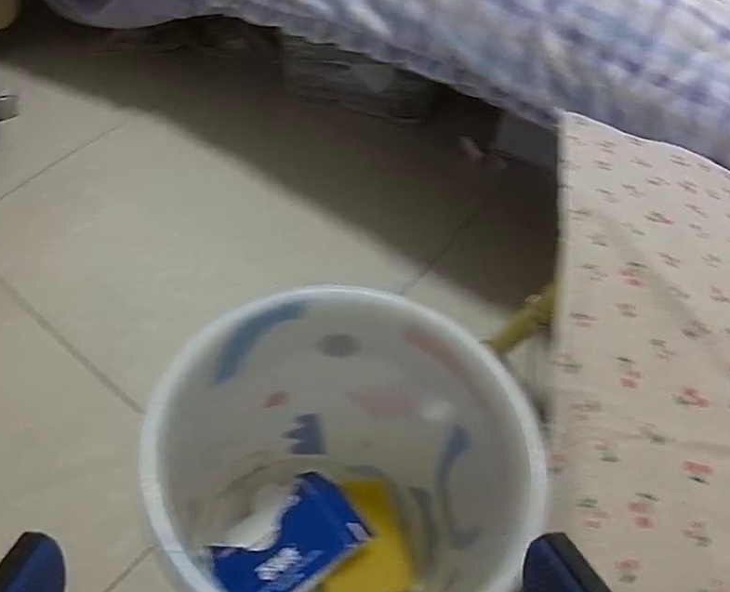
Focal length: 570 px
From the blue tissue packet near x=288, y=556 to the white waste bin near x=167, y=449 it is 14.4 centimetres.
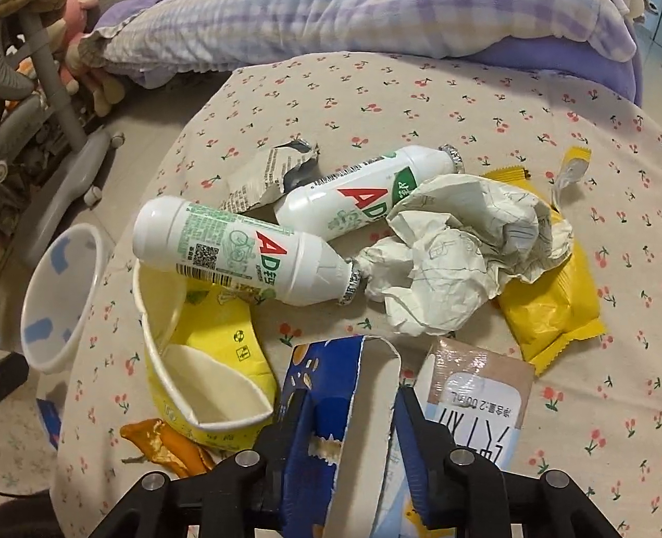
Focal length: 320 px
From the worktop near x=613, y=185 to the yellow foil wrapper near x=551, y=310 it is 15.6 centimetres.
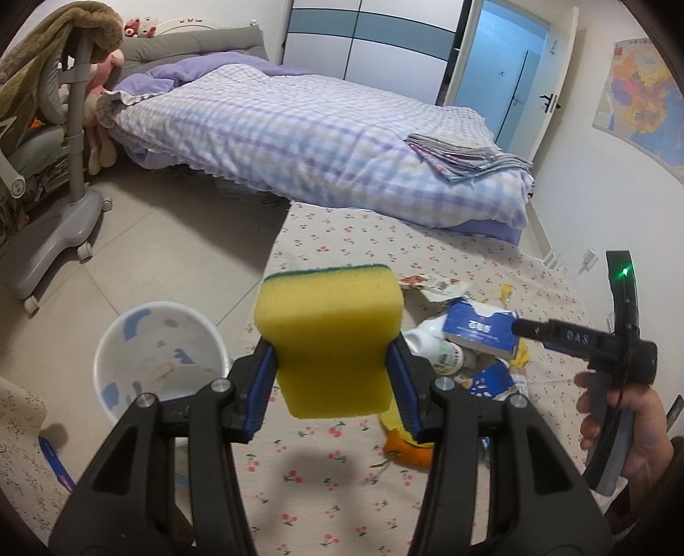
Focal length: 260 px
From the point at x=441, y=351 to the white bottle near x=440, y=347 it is 0.5 centimetres.
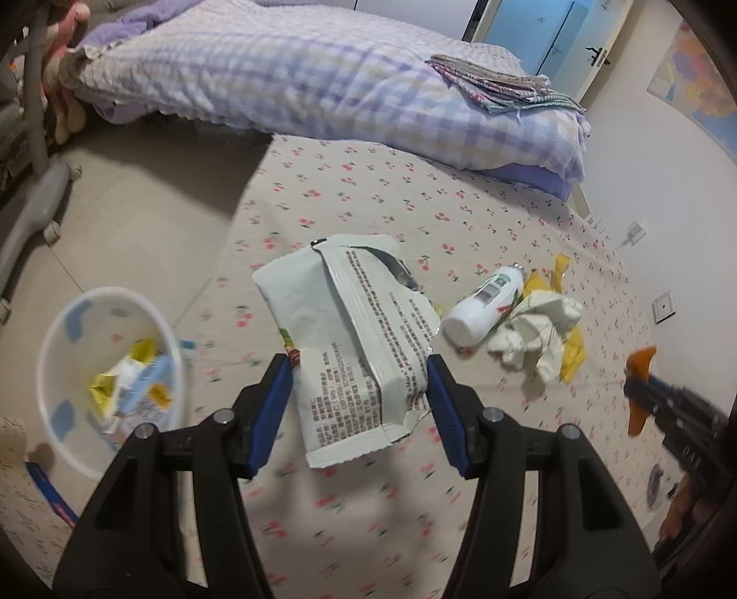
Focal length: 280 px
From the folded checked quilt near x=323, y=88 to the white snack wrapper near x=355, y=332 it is 43.9 centimetres.
